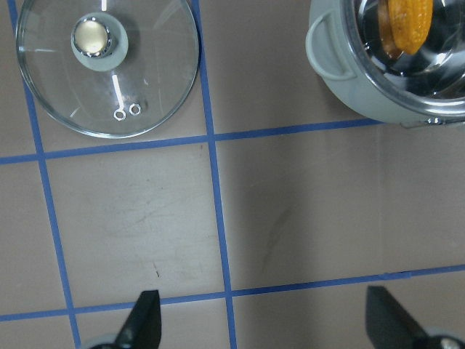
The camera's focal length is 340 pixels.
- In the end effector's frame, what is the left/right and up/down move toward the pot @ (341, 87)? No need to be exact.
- right: 11 cm and up: 13 cm
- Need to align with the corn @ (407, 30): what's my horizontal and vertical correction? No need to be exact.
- right: 18 cm and up: 20 cm
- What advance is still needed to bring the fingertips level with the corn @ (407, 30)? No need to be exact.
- 24 cm
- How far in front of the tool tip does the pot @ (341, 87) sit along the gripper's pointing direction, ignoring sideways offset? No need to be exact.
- 23 cm
